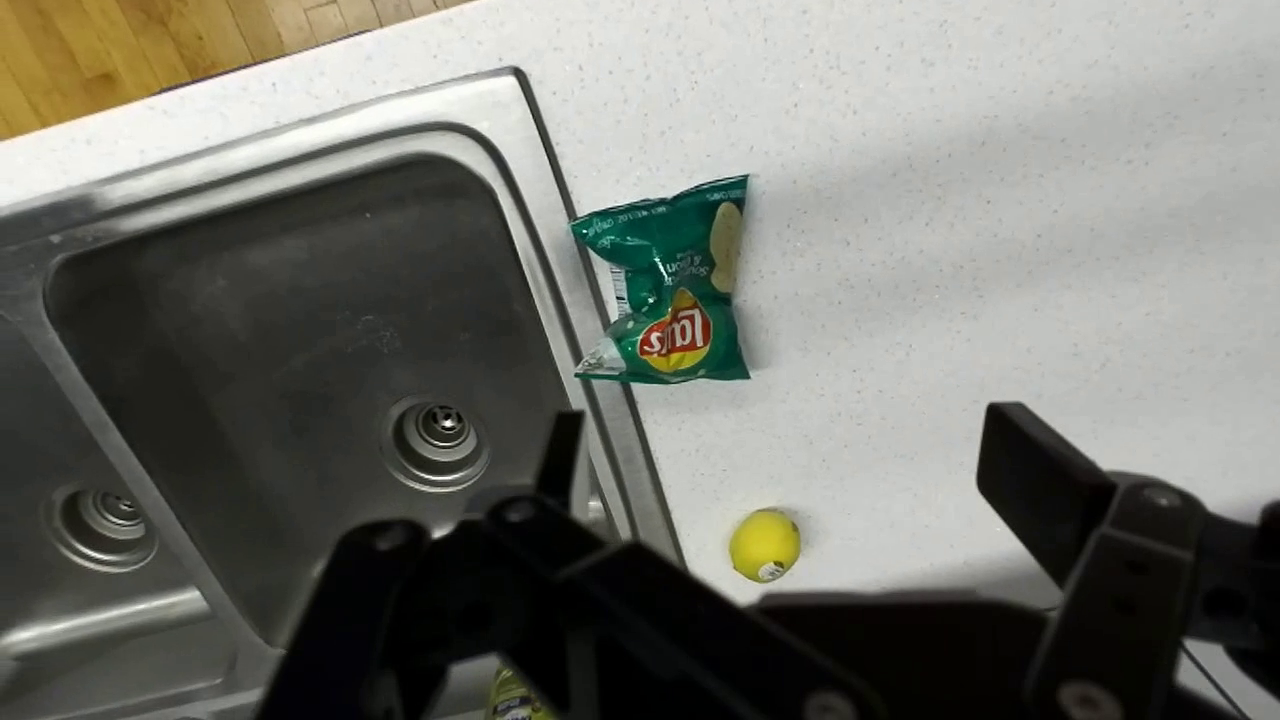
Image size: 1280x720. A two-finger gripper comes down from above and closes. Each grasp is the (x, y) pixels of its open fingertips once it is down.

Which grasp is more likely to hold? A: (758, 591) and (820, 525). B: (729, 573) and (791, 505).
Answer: B

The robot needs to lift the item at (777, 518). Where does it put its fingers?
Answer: [[729, 572], [796, 508]]

